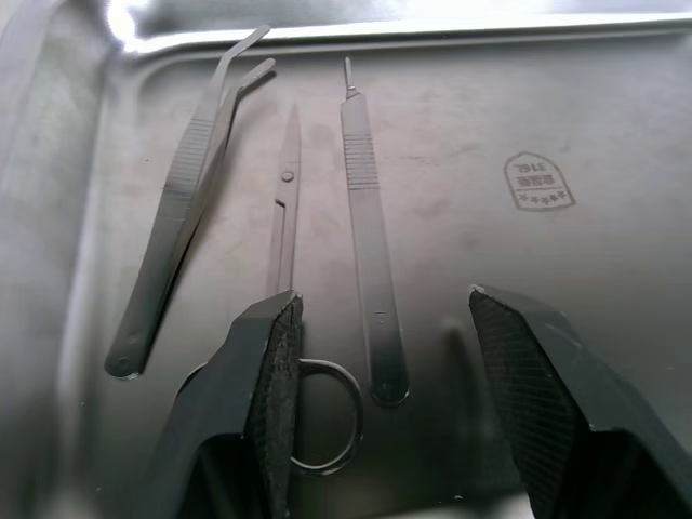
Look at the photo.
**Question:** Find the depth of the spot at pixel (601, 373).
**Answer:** 6.5 cm

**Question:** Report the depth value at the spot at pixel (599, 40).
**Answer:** 16.4 cm

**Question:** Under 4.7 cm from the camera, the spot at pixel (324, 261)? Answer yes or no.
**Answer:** No

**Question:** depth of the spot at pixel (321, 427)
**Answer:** 9.6 cm

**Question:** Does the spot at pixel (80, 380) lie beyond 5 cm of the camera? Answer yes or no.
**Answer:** Yes

